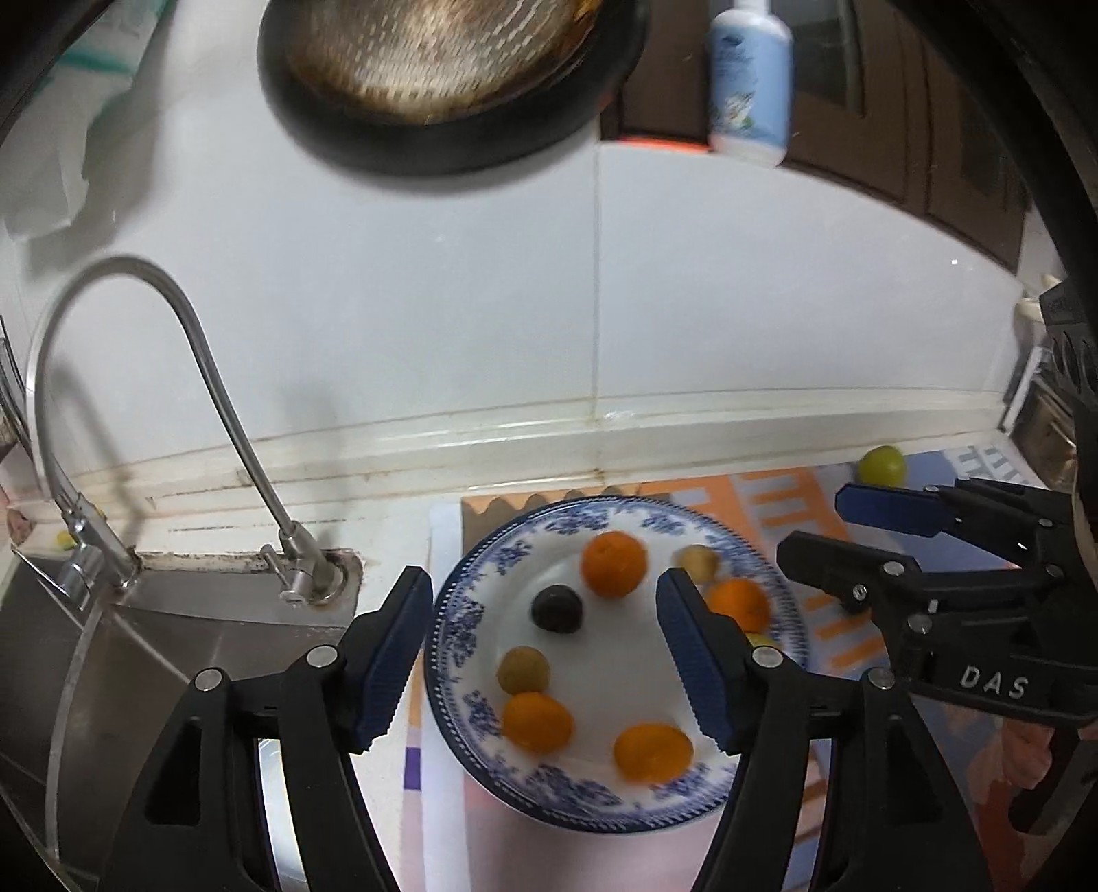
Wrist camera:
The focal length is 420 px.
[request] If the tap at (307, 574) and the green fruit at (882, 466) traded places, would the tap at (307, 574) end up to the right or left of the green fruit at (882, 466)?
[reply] right
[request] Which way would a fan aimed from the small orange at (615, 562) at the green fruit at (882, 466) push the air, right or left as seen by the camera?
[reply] right
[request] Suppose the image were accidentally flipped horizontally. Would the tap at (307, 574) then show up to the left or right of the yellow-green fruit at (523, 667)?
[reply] right
